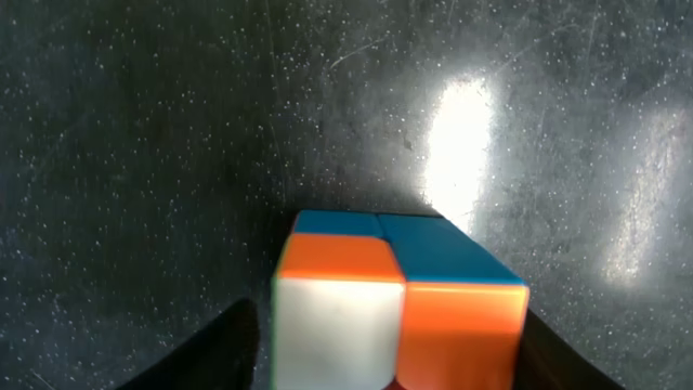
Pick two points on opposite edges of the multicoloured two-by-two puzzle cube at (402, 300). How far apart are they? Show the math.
Actual size ≈ 5.3 cm
Edge pixels: (273, 300), (527, 300)
Size in the image = 527 - 273 = 254 px
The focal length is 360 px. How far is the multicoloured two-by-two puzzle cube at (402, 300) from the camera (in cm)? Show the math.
Depth = focal length * actual size / size in the image = 360 * 5.3 / 254 = 7.5 cm
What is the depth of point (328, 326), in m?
0.074
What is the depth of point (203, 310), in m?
0.125
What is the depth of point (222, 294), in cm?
12.4
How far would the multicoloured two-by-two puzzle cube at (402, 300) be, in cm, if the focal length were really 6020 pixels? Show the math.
Depth = focal length * actual size / size in the image = 6020 * 5.3 / 254 = 125.6 cm
